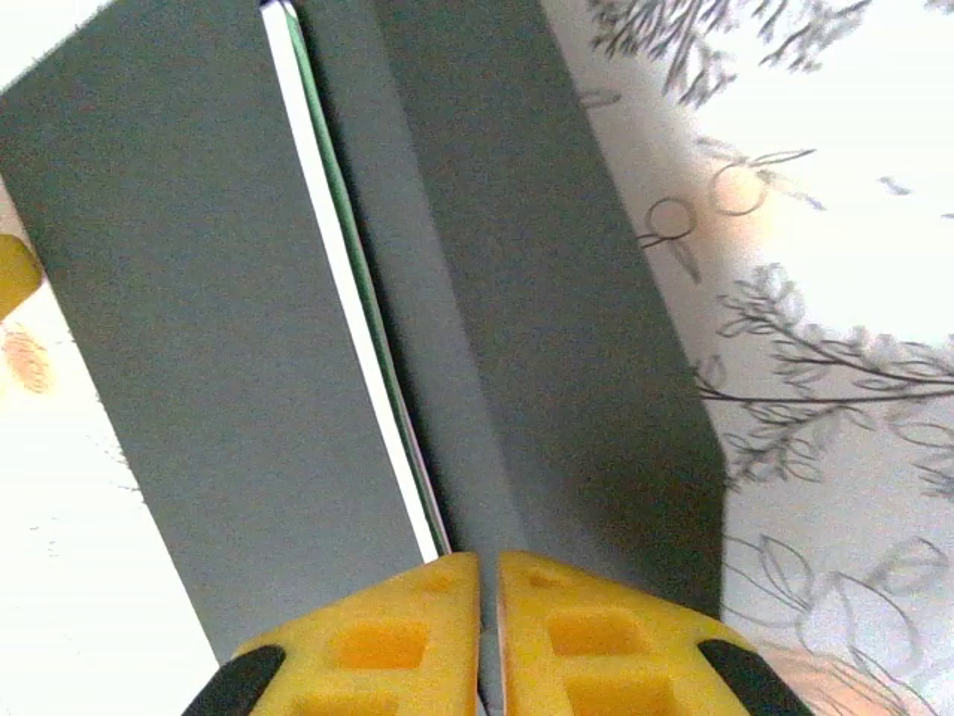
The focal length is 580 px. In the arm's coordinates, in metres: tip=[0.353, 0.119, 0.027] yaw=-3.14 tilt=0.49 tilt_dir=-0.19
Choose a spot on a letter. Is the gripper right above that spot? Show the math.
Letter: pixel (354, 299)
Going straight down, the gripper lands at: (530, 520)
Gap right in the picture: about -0.032 m
Gap up in the picture: about 0.040 m
Picture right, in the arm's axes = (cos(yaw), sin(yaw)) = (cos(-3.14), sin(-3.14)) = (-1.000, -0.002)
Picture up, in the arm's axes = (-sin(yaw), cos(yaw)) = (0.002, -1.000)
Move = gap right * picture right + gap up * picture up = -0.032 * (-1.000, -0.002) + 0.040 * (0.002, -1.000) = (0.032, -0.040) m
New position = tip + move = (0.353, 0.119) + (0.032, -0.040) = (0.385, 0.079) m
Distance to move = sqrt(0.032^2 + (-0.040)^2) = 0.051 m
Lined up (within 0.02 m)? 0.051 >= 0.02, so no
